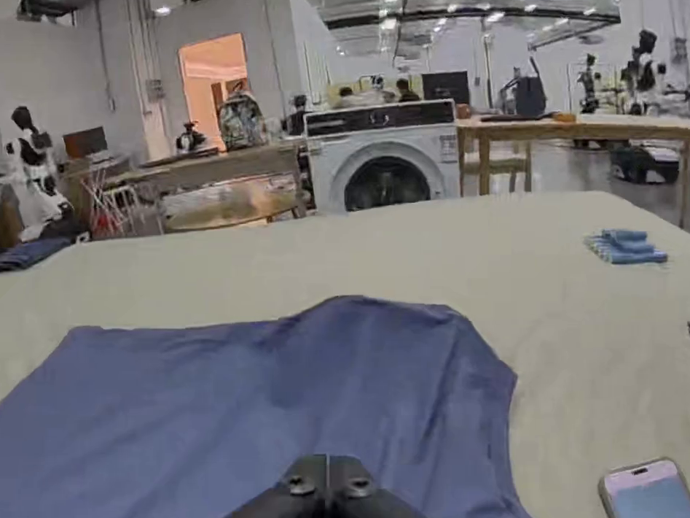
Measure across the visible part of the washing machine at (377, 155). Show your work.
Actual size ≈ 58.5 cm
Endpoints: (309, 165), (456, 145)
Apparent size = sqrt((456 - 309)^2 + (165 - 145)^2) = 148 px
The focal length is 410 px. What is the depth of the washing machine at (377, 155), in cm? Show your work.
Distance = focal length * actual size / apparent size = 410 * 58.5 / 148 = 162.1 cm
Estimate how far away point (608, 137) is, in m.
1.394
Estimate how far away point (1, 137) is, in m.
3.944
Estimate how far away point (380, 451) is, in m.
0.347
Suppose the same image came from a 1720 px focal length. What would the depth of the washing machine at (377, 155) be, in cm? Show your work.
Distance = focal length * actual size / apparent size = 1720 * 58.5 / 148 = 679.9 cm
